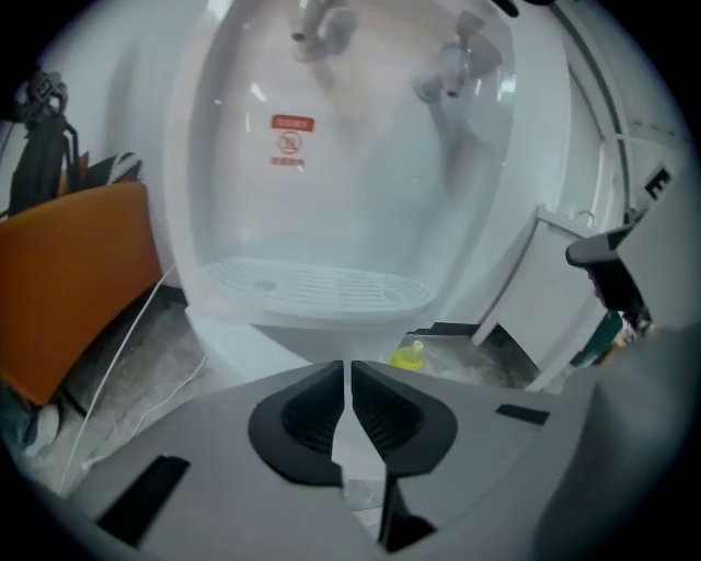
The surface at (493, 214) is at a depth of 51.4 cm.
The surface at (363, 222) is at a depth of 14.9 cm.
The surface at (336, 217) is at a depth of 14.2 cm.
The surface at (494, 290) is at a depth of 71.9 cm.
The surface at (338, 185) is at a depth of 12.8 cm.
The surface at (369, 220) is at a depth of 14.9 cm.
